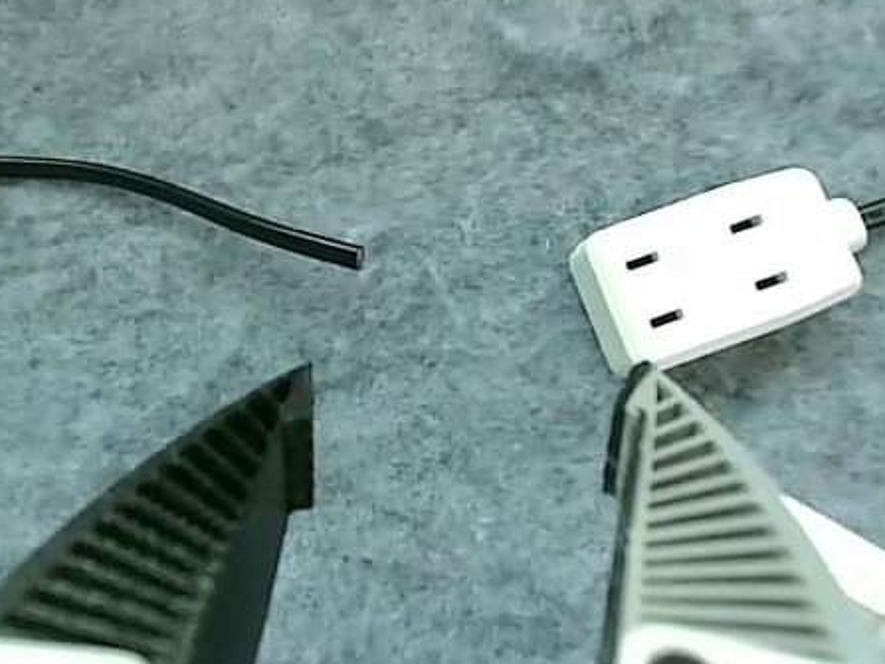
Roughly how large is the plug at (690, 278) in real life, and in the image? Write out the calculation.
Physical size ≈ 5.4 cm
Edge pixels: (589, 315), (861, 217)
Apparent size = √((861 - 589)² + (315 - 217)²) = 289 px
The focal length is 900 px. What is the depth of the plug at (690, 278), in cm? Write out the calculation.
Depth = focal length · physical size / apparent size = 900 · 5.4 / 289 = 16.8 cm
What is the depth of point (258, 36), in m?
0.20
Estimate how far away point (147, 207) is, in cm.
19.7
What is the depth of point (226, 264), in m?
0.19
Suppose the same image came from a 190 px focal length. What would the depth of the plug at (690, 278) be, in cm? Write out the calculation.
Depth = focal length · physical size / apparent size = 190 · 5.4 / 289 = 3.6 cm
